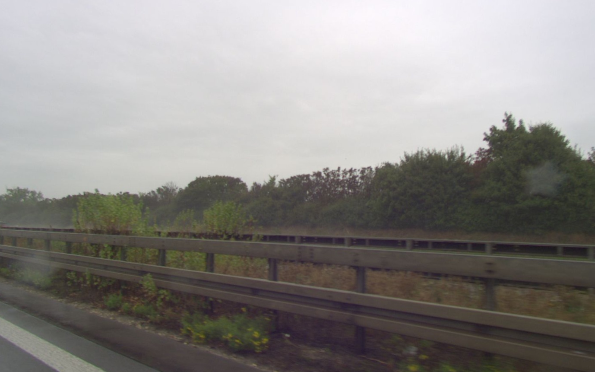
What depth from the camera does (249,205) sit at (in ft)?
149

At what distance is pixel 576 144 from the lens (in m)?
25.8

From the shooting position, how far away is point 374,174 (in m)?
38.5

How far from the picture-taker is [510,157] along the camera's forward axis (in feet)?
85.3

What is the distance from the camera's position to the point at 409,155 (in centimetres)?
3257

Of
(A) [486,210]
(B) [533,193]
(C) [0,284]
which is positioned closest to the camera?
(C) [0,284]

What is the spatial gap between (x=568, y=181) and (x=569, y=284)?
24.8 m

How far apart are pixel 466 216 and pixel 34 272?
989 inches

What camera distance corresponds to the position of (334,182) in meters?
41.1

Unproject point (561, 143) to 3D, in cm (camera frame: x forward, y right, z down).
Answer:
(2583, 1584, -247)

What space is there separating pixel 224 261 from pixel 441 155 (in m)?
24.9

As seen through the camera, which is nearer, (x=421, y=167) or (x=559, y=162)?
(x=559, y=162)

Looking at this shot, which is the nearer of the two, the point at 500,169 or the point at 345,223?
the point at 500,169

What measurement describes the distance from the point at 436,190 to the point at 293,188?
1687 centimetres

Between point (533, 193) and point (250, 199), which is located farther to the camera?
point (250, 199)

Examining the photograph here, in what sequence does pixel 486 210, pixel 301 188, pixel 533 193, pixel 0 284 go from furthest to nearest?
pixel 301 188 > pixel 486 210 > pixel 533 193 > pixel 0 284

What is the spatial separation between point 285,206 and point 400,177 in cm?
1253

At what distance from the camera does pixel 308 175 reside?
41.4 m

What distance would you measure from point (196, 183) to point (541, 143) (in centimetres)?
3577

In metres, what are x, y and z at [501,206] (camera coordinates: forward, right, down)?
(26.10, 12.44, 1.20)

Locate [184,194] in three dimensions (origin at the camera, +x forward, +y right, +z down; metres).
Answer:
(52.45, -13.70, 1.00)

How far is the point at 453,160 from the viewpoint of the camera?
3019cm

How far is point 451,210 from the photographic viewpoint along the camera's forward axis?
94.1 ft
